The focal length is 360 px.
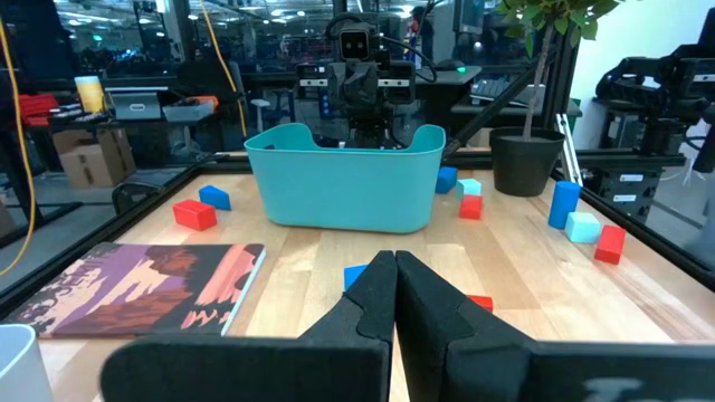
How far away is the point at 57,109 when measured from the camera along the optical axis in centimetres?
205.4

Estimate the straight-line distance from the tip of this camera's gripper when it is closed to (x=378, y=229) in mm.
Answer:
398

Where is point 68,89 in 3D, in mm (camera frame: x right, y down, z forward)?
(-2755, -1080, 3366)

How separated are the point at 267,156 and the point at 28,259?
2.497 metres

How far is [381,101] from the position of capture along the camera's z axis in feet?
1.819

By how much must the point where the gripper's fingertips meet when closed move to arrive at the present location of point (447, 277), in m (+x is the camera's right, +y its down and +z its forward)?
(0.090, 0.065, 0.306)

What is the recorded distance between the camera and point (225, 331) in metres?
0.334

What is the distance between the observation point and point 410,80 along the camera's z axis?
0.551 meters

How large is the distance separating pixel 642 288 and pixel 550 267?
9.2 centimetres

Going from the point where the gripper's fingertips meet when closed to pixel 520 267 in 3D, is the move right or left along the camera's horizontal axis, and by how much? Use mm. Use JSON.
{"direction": "right", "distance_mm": 181}

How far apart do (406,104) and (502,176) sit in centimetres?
21.6

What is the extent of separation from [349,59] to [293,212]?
0.241 metres

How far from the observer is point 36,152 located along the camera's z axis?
11.383ft

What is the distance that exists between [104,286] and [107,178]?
11.530ft

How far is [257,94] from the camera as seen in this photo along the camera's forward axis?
11.204 ft

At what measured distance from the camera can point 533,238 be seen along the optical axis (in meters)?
0.496

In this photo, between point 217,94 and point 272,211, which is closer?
point 272,211

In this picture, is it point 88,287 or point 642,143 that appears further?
point 642,143

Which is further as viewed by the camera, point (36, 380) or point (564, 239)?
point (564, 239)

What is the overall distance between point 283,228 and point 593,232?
1.410ft

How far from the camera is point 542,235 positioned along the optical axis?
19.90 inches

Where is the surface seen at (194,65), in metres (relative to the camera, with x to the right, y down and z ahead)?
(-1.229, -1.030, 2.657)

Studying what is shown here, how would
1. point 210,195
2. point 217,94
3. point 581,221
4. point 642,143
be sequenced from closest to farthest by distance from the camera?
point 581,221
point 210,195
point 642,143
point 217,94

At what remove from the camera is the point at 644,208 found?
30.81 inches

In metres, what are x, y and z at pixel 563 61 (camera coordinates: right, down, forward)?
(0.382, -0.268, 0.674)

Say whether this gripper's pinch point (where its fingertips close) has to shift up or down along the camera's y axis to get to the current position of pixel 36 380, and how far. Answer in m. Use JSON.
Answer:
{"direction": "down", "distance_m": 0.102}

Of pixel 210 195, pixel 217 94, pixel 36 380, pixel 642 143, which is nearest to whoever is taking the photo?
pixel 36 380
